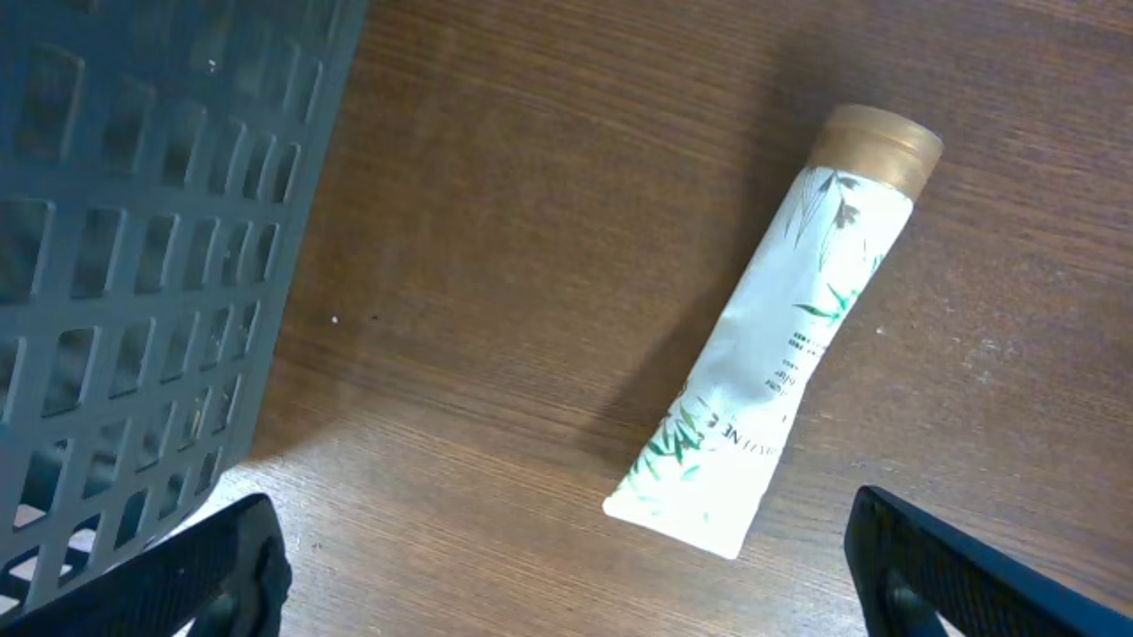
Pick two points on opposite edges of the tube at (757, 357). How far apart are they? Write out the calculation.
True size: about 20.6 cm
Endpoints: (668, 534), (882, 111)
Size in pixels = sqrt((882 - 668)^2 + (534 - 111)^2) = 474 px
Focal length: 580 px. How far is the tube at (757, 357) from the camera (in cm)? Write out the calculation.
Depth = focal length * true size / size in pixels = 580 * 20.6 / 474 = 25.2 cm
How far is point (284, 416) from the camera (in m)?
0.314
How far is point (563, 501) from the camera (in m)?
0.301
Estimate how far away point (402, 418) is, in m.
0.307
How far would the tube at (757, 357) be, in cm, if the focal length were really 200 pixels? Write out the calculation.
Depth = focal length * true size / size in pixels = 200 * 20.6 / 474 = 8.7 cm
